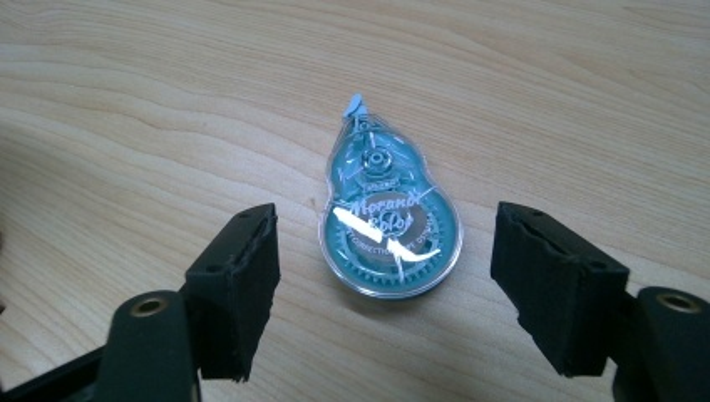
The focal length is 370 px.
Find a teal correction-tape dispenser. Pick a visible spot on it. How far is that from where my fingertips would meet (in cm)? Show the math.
Where the fingertips would meet: pixel (383, 222), depth ≈ 11.2 cm
Teal correction-tape dispenser: pixel (389, 226), depth ≈ 12.9 cm
Forward = object depth - fingertip depth = 12.9 - 11.2 = 1.7 cm
Right of the fingertips ≈ 0.4 cm
Down from the fingertips ≈ 0.3 cm
Straight-line distance = √(forward² + right² + down²) = √(1.7² + 0.4² + 0.3²) = 1.8 cm
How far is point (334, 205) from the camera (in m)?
0.139
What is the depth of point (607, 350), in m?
0.069
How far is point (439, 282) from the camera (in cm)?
12.5
